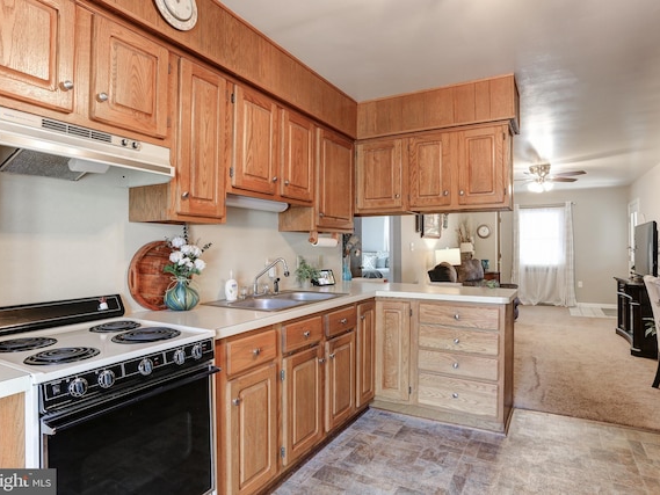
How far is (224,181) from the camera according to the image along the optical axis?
7.09 ft

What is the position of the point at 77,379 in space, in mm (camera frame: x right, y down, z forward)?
(-753, 395, 1233)

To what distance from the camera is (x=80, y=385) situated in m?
1.24

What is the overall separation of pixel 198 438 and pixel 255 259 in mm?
1379

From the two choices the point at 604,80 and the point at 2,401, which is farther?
the point at 604,80

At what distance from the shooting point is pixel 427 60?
8.62ft

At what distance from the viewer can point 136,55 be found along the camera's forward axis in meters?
1.74

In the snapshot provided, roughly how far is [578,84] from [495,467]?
107 inches

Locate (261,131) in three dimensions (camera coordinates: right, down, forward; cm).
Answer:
(-40, -69, 240)

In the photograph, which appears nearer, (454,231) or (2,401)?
(2,401)

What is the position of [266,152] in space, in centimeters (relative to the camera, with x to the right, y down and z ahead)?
(-38, -57, 243)

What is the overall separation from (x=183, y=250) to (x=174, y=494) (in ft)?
3.59

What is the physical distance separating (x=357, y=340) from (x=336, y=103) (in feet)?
5.93

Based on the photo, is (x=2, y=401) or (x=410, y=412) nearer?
(x=2, y=401)

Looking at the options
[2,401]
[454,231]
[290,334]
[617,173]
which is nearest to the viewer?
[2,401]

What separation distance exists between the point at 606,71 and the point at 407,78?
1363 mm

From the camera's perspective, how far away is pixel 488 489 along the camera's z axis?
204 cm

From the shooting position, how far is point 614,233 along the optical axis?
7749 millimetres

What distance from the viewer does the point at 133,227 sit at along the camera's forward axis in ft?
6.84

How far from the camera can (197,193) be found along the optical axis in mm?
2012

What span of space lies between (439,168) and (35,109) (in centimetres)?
254

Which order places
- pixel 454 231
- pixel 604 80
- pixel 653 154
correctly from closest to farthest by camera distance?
pixel 604 80
pixel 653 154
pixel 454 231

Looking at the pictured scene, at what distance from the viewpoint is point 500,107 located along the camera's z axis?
9.33 ft
